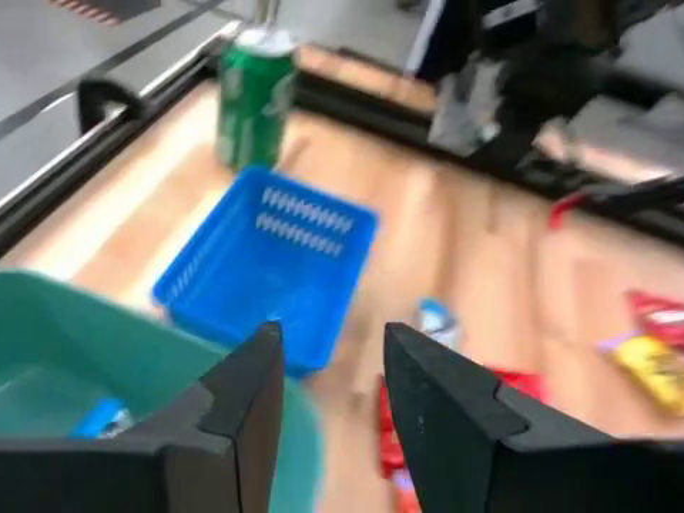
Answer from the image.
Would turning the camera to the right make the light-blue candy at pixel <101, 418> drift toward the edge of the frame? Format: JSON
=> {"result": "yes"}
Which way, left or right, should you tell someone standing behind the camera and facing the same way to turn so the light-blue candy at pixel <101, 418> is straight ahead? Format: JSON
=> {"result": "left"}
